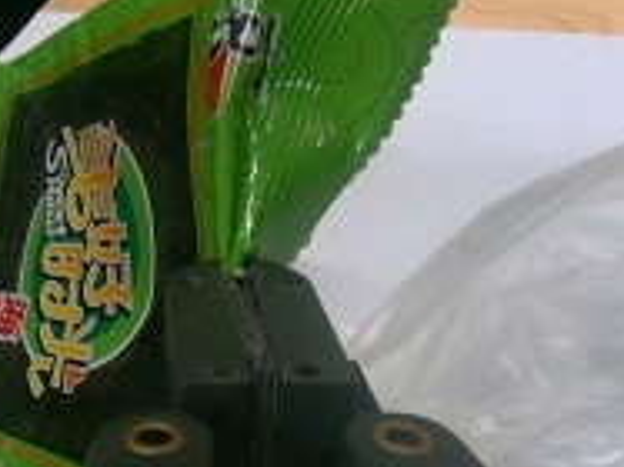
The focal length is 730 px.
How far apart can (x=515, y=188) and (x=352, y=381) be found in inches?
9.57

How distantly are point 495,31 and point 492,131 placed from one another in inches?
2.55

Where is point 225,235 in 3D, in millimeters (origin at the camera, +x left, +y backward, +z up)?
(14, -114, 0)

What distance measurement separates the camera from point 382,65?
0.396ft

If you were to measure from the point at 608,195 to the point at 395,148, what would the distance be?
0.304 ft

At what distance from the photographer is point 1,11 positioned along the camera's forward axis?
1196mm

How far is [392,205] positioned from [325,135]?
207mm

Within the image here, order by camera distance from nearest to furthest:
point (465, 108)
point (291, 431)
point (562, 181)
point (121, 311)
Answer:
point (291, 431)
point (121, 311)
point (562, 181)
point (465, 108)

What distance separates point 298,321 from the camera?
0.305 feet

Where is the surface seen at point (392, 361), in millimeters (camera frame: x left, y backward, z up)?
(-28, -274, -47)

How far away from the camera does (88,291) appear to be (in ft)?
0.507

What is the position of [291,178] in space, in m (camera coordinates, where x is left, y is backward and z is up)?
(0.004, -0.118, 0.009)

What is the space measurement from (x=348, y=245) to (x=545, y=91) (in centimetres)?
10.7

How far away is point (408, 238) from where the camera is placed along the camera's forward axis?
31.1cm

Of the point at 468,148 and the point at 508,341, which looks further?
the point at 468,148

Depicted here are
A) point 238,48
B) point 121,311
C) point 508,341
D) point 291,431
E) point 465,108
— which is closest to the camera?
point 291,431

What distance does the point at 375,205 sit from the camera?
327 mm

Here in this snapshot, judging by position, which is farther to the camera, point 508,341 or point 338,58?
point 508,341

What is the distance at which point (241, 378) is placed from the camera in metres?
0.080

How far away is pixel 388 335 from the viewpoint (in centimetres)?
28.3

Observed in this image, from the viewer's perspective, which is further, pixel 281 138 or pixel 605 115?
pixel 605 115

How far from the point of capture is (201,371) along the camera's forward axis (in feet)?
0.261
